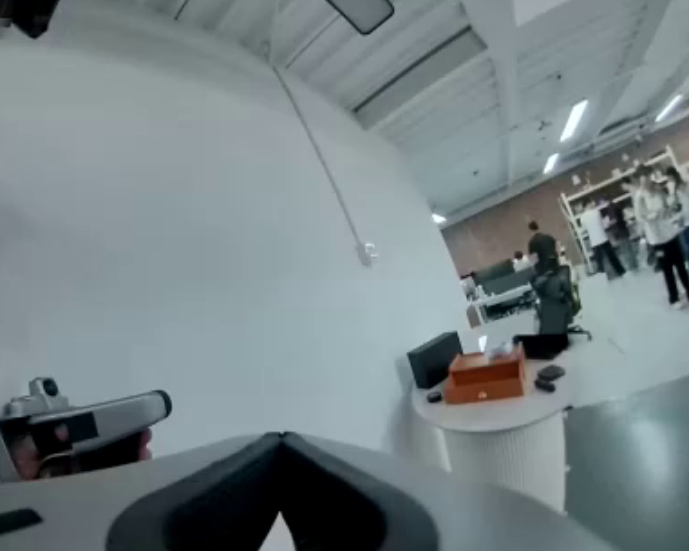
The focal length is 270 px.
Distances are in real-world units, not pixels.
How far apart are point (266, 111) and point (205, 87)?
299 millimetres

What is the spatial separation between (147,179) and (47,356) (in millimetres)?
426

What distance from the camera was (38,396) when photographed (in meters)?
0.123

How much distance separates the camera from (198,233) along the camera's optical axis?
0.559 metres

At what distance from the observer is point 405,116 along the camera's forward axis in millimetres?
2466

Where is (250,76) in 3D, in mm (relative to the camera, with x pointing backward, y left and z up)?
(-1073, 382, 927)

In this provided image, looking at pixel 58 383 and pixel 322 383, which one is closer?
pixel 58 383

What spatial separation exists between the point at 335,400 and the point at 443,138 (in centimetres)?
332.9

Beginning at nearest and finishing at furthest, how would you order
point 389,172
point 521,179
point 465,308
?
point 389,172
point 465,308
point 521,179

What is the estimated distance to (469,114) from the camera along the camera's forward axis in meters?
2.773

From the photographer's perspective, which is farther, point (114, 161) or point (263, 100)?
point (263, 100)

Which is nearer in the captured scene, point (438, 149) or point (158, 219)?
point (158, 219)

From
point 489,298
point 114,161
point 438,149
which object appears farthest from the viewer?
point 489,298

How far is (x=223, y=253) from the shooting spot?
599 millimetres

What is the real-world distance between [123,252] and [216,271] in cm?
20.4

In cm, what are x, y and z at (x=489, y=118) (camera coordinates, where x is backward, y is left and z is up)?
(-296.6, -174.1, 182.6)

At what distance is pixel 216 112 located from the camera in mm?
778

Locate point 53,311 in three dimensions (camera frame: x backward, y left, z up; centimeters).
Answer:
(-27.0, 44.1, -4.6)

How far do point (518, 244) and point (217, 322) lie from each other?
655.7cm

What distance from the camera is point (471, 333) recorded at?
159.9 centimetres

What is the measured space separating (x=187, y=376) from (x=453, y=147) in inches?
153.70

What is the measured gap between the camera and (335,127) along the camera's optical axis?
160.7 cm

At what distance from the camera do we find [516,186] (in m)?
5.479
